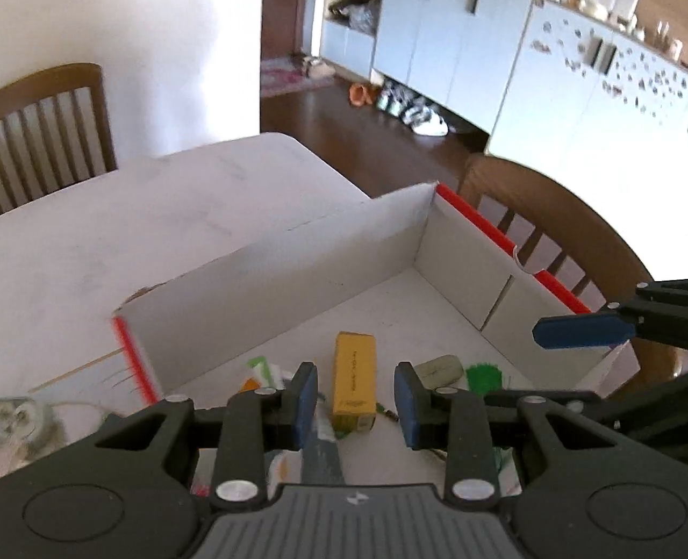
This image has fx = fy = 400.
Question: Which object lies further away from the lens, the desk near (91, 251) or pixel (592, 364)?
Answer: the desk near (91, 251)

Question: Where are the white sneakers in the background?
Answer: On the floor by the cabinets

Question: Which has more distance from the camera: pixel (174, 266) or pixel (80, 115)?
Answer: pixel (80, 115)

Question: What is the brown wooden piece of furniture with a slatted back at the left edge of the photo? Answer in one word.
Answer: Chair

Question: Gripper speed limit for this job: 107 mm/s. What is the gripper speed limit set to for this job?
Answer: 107 mm/s

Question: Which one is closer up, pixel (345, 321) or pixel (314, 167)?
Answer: pixel (345, 321)

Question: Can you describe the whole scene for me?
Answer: A black gripper is held over an open white container with red edges, which has a small yellow carton and several other items inside. Around it are a pale table and wooden chairs. In the background there are white cabinets and some shoes on a dark floor.

